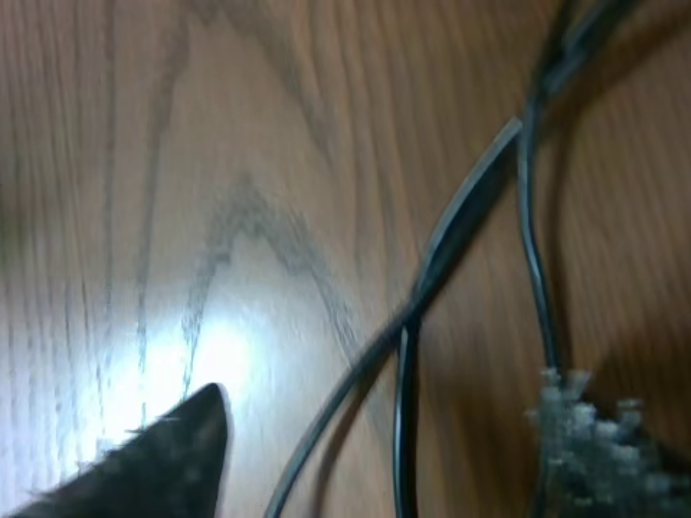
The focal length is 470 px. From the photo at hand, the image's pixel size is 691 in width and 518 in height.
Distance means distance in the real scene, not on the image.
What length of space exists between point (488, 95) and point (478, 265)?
58 mm

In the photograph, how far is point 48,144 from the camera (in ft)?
0.619

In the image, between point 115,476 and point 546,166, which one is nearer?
point 115,476

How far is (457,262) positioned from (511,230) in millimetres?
20

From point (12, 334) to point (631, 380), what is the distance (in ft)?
0.710

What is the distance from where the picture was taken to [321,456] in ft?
0.501

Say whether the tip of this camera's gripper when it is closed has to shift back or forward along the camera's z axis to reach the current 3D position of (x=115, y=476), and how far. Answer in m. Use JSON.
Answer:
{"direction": "back", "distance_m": 0.032}

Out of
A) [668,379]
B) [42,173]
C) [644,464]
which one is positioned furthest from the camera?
[42,173]

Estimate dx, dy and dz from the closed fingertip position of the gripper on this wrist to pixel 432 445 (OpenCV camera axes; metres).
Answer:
(0.022, 0.024, 0.051)

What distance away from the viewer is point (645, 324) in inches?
5.40

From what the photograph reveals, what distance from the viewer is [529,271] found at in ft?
0.479

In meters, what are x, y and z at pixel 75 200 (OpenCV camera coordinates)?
(-0.102, -0.022, 0.183)

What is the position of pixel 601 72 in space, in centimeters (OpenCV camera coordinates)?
(8.5, -6.2, 14.8)

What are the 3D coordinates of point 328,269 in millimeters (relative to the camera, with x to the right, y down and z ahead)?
(-5, 4, 159)

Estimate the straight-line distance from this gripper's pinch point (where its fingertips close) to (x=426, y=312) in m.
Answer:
0.062

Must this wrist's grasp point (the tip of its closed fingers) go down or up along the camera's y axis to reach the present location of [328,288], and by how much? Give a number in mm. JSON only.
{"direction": "up", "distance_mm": 24}

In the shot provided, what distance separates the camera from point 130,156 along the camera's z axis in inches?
7.10

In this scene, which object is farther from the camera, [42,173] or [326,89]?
[42,173]

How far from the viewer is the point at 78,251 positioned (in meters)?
0.180

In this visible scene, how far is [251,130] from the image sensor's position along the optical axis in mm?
171

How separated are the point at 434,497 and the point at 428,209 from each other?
0.300 feet

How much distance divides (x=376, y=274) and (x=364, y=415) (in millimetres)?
46

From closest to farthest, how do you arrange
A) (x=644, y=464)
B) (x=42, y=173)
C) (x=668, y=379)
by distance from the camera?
(x=644, y=464) < (x=668, y=379) < (x=42, y=173)

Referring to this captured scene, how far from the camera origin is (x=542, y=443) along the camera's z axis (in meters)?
0.139

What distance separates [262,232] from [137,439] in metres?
0.101

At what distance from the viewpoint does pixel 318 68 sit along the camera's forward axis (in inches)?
6.65

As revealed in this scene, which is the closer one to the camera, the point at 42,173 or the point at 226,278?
the point at 226,278
